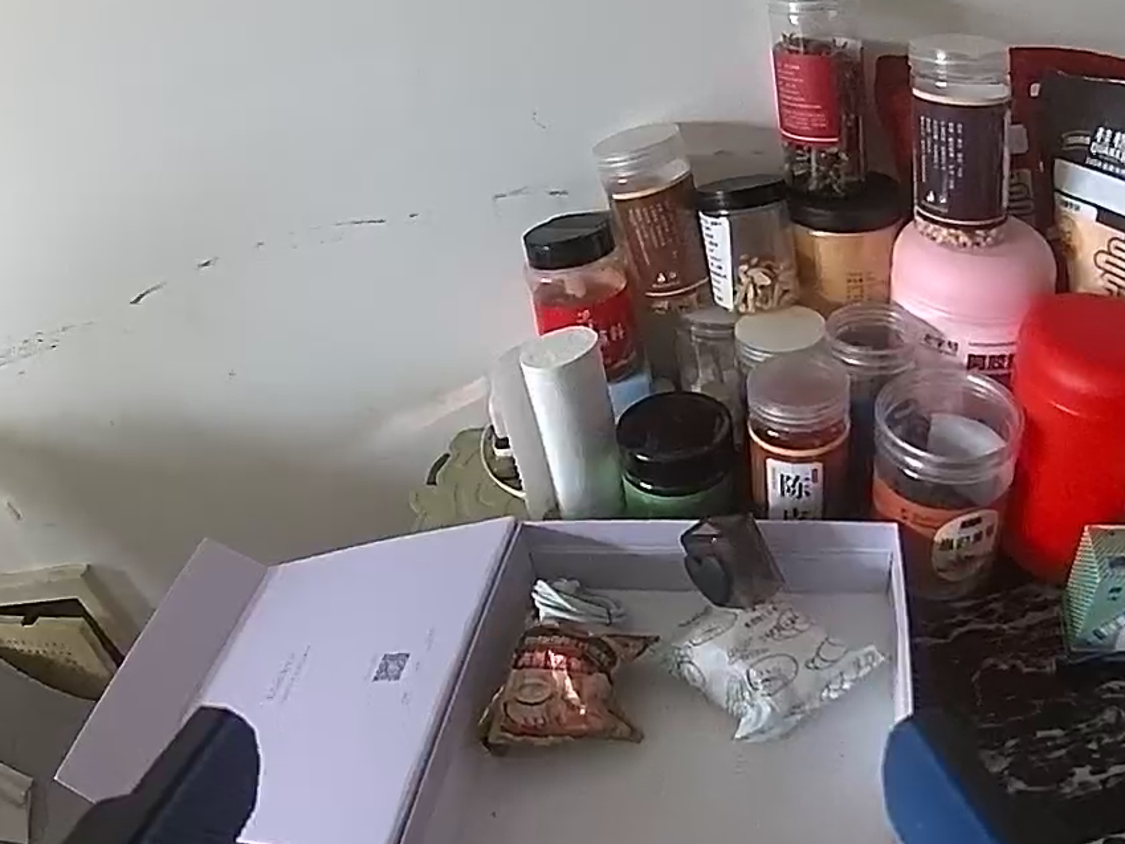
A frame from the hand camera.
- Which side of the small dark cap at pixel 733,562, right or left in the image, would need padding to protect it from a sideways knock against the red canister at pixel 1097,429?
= right
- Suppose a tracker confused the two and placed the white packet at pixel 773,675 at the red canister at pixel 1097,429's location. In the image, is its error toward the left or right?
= right
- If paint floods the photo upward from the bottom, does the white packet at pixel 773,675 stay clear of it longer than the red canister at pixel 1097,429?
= no
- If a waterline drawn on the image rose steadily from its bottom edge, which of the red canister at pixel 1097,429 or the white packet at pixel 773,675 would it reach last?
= the red canister
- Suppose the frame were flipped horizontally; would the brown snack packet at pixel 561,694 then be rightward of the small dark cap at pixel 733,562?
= yes
